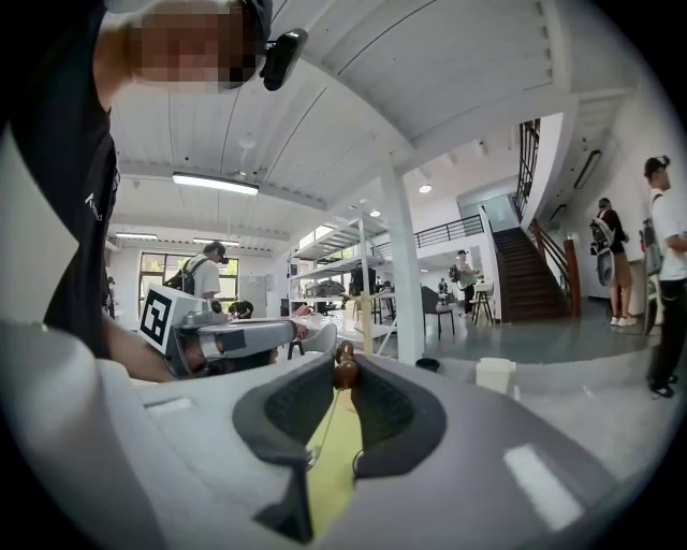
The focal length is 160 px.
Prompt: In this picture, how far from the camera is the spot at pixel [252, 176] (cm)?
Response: 220.0

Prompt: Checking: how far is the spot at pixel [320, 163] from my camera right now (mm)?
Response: 2160

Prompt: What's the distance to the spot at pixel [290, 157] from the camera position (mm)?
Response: 1963

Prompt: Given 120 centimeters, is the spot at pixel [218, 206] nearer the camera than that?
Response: No

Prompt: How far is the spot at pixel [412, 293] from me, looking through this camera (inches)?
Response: 68.6

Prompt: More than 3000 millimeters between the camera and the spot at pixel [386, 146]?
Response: No

